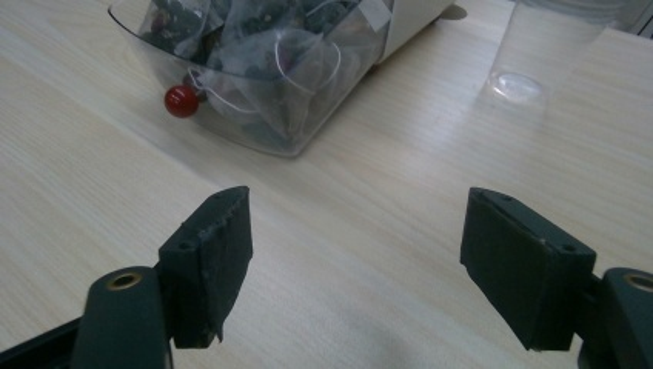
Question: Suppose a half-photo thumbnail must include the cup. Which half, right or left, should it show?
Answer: right

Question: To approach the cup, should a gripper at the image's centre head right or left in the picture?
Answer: right

